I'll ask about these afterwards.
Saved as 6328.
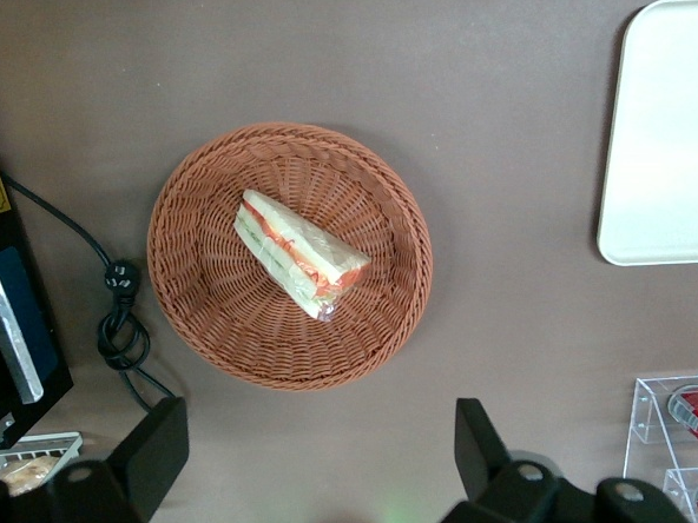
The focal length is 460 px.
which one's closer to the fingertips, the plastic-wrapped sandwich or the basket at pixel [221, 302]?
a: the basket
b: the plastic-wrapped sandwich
b: the plastic-wrapped sandwich
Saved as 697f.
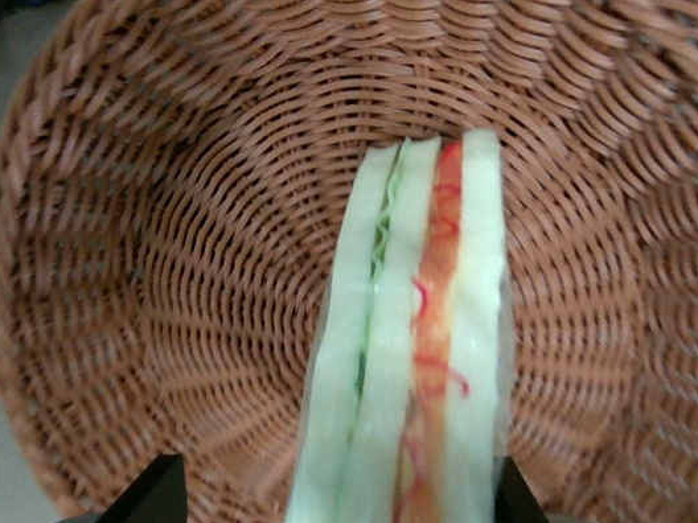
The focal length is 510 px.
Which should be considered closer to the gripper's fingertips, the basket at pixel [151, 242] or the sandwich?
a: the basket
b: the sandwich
b: the sandwich
